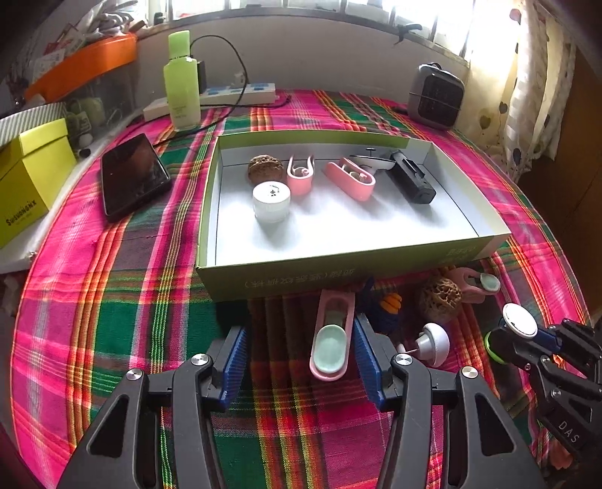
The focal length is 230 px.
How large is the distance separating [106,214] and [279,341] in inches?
7.49

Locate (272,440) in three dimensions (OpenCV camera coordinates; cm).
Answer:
(-1.4, 9.2, 8.8)

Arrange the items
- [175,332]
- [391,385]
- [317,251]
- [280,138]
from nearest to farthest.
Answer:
[391,385] < [175,332] < [317,251] < [280,138]

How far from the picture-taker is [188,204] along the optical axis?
0.578ft

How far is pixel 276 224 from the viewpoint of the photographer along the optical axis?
167 mm

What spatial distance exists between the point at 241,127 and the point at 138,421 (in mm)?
319

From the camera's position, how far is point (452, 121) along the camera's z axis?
1.132 feet

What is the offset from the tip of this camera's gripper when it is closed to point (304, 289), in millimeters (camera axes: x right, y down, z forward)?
(2, -15, 3)

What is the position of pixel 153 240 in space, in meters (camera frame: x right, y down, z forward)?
(-0.115, -0.012, 0.153)

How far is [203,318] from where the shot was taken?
124mm

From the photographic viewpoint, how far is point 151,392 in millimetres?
60

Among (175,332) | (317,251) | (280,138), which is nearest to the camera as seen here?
(175,332)

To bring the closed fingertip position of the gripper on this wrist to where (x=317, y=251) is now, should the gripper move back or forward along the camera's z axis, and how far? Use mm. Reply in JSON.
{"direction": "forward", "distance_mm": 26}

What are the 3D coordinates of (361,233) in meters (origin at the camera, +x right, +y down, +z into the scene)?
(0.045, -0.017, 0.169)

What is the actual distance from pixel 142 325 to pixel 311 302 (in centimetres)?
10.8

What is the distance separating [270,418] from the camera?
9.5 centimetres

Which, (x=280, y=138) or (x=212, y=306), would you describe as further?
(x=280, y=138)

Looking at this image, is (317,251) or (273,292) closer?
(273,292)

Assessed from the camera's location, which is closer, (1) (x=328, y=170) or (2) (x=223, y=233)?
(2) (x=223, y=233)

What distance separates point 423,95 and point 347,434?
507 millimetres

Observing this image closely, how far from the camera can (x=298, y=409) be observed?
99mm

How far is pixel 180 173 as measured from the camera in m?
0.204

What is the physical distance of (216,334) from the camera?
11.9 cm

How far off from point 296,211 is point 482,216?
18.0cm

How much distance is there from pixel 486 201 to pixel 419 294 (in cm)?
13.5

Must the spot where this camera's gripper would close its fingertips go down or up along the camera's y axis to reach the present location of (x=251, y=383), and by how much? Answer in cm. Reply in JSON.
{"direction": "down", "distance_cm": 3.2}

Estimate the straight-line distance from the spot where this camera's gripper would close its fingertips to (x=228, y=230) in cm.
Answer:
8.0
